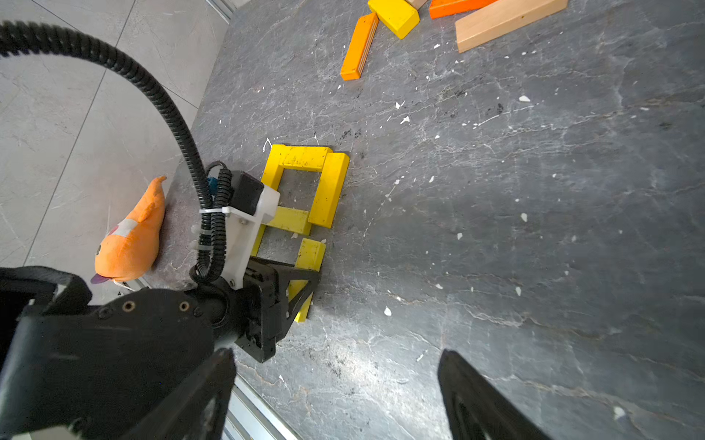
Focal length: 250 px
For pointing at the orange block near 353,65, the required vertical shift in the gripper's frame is up.
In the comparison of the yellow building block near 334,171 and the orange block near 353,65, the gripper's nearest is the yellow building block.
